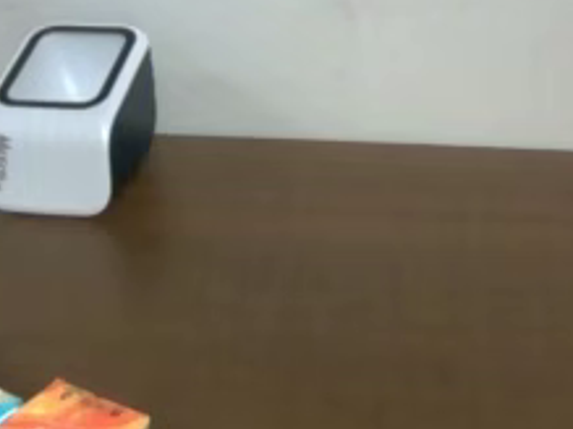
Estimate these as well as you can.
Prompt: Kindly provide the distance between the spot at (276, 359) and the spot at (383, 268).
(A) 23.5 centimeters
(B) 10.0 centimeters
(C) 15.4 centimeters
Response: B

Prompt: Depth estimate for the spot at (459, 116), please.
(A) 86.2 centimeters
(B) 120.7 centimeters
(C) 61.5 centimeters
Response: C

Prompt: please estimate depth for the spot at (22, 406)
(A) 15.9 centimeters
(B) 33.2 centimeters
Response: B

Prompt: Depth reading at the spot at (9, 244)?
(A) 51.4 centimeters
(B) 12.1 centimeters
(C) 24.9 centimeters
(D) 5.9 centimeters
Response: A

